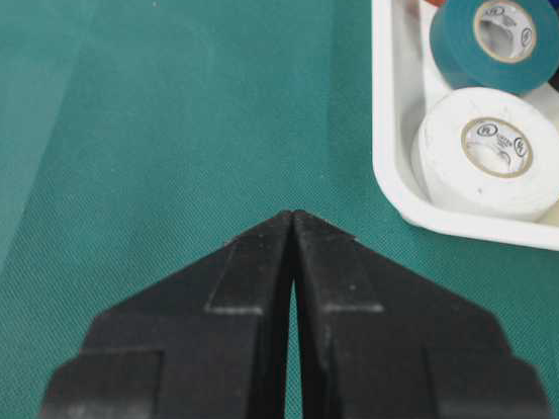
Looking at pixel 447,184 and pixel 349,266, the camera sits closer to pixel 349,266.
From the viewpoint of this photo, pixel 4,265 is 27.0 cm away.
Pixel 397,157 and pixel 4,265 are 17.0 cm apart.
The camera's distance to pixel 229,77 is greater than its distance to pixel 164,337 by 26.1 cm.
